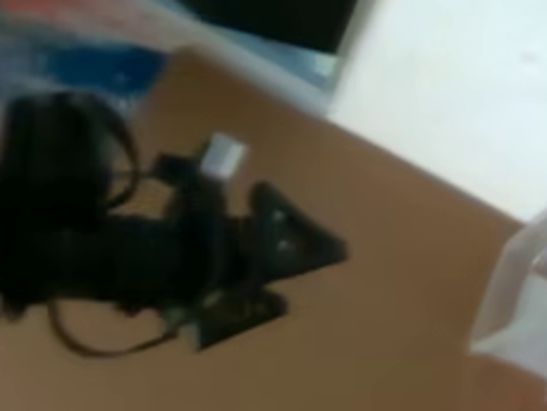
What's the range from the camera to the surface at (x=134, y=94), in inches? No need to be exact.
Approx. 46in
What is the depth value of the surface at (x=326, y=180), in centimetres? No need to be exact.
Approx. 116cm
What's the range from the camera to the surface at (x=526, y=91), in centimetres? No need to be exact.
Approx. 92cm
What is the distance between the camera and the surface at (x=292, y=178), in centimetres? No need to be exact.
Approx. 115cm
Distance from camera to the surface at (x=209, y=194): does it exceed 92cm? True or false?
False
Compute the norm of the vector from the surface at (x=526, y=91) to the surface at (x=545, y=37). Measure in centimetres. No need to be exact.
Approx. 11cm
